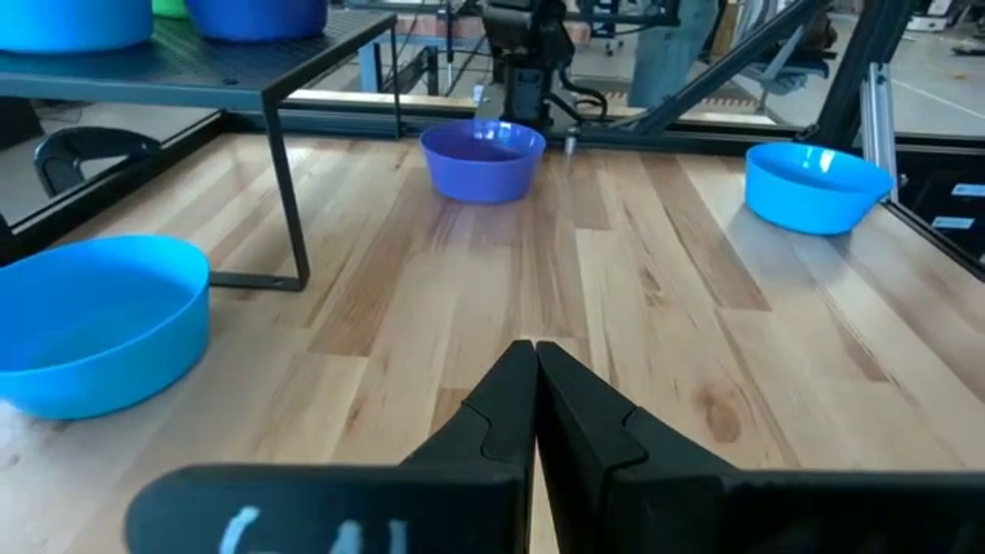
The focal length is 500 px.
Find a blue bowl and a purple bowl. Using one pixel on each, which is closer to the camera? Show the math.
Blue bowl: pixel (103, 299), depth ≈ 30.6 cm
Purple bowl: pixel (487, 179), depth ≈ 44.0 cm
Depths: 30.6 < 44.0
Closer to the camera: blue bowl
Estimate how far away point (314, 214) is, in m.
0.436
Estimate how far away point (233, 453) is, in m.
0.236
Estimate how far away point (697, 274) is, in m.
0.379
